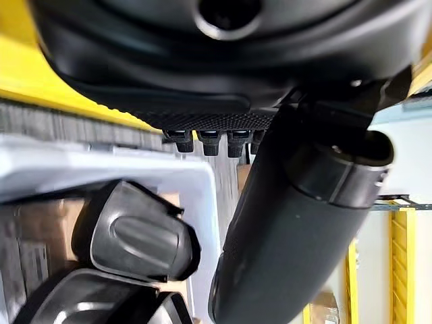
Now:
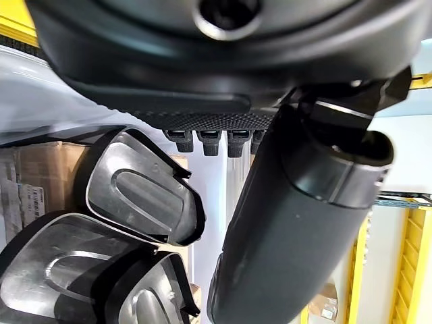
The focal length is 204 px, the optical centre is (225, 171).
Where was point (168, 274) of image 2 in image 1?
[170, 314]
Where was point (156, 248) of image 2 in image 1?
[157, 290]
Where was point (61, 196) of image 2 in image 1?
[63, 250]
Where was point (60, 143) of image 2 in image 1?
[61, 201]
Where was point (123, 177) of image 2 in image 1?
[121, 224]
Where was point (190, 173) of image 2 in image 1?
[182, 210]
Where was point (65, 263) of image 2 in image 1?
[73, 318]
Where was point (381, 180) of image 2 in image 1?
on the gripper
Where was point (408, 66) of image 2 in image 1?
on the gripper
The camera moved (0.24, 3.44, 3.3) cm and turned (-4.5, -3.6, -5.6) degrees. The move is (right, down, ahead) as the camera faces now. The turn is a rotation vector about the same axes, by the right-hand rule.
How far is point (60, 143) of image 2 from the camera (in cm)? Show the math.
In image 1: (61, 201)
Lens distortion: small
With the camera's turn undone = (61, 201) rotated by (4.5, 3.6, 5.6) degrees = (81, 169)
Disparity in y = 169 − 143 = 26 px
Pixels from centre = 169 − 171 = -2 px
Depth = (focal length × move down − pixels from centre × move ahead) ÷ disparity = (204 × 3.44 − (-2) × 3.3) ÷ 26 = (701.76 − (-6.6)) ÷ 26 = 708.36 ÷ 26 = 27.2 cm
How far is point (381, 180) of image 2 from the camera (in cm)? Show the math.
In image 1: it moves with the camera, so can't triangulate
Depth ≈ 5.6 cm
